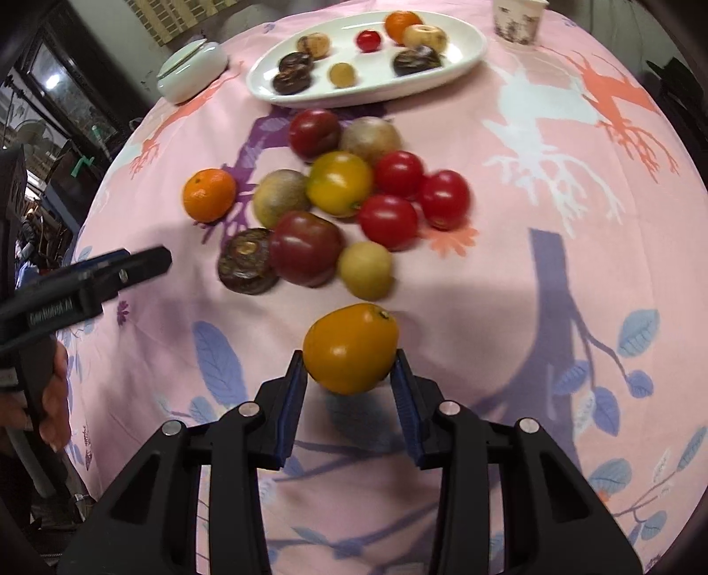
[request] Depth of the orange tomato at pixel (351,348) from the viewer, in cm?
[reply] 9.7 centimeters
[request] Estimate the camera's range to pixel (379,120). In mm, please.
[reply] 150 millimeters
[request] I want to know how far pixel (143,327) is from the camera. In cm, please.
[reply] 18.8 centimeters
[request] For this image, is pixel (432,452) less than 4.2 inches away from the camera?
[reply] yes
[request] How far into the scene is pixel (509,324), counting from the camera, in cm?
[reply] 12.3 centimeters
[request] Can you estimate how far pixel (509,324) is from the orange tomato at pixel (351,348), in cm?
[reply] 8.6 centimeters
